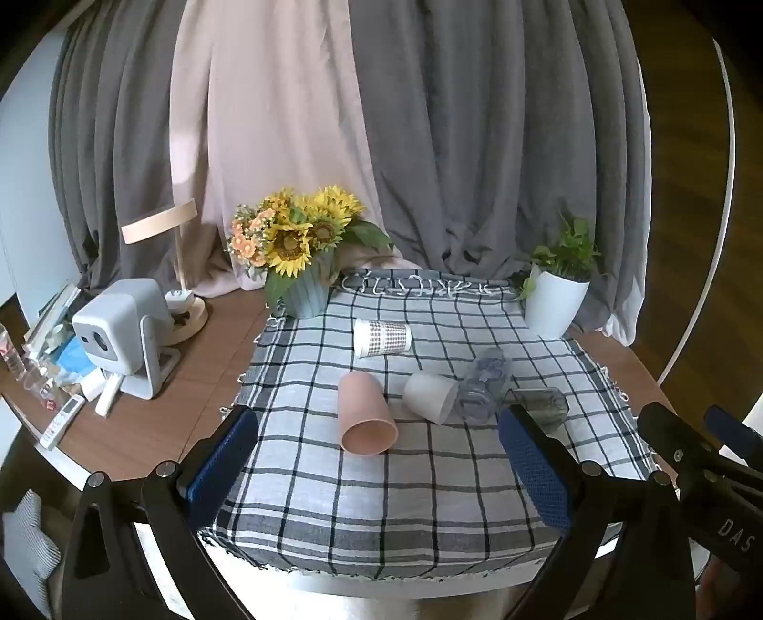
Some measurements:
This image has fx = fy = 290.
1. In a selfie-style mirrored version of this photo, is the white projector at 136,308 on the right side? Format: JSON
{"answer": "yes"}
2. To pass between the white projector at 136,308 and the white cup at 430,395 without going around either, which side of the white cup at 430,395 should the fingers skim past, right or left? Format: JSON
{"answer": "left"}
